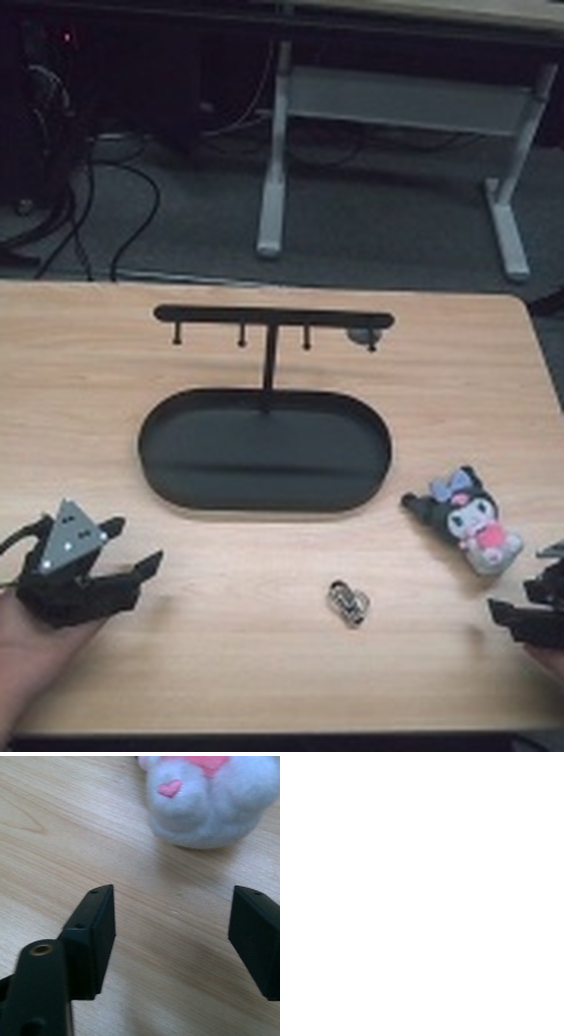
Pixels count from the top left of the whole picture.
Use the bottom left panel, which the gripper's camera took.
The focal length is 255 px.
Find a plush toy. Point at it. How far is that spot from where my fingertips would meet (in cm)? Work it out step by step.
Where the fingertips would meet: pixel (172, 910), depth ~ 11.2 cm
Plush toy: pixel (211, 805), depth ~ 9.5 cm
Ahead = object depth - fingertip depth = 9.5 - 11.2 = -1.7 cm
Right of the fingertips ~ 1.3 cm
Down from the fingertips ~ -4.0 cm
Distance = sqrt(ahead**2 + right**2 + down**2) = sqrt((-1.7)**2 + 1.3**2 + (-4.0)**2) = 4.5 cm
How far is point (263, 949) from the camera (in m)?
0.08
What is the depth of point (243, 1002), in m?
0.12
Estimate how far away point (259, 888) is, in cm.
12.7
